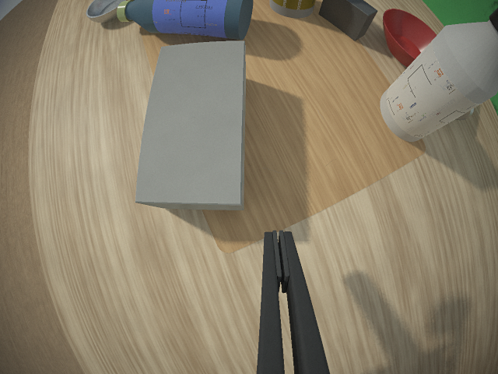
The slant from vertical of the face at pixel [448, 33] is 31 degrees.
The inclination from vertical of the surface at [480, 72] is 32 degrees.
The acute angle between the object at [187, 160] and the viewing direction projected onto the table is 1 degree.
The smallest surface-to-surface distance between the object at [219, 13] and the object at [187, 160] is 0.04m.
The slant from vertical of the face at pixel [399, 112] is 0 degrees.
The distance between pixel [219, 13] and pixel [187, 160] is 0.16m.
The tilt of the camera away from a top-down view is 9 degrees.
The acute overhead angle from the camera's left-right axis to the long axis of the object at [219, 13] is 15 degrees.
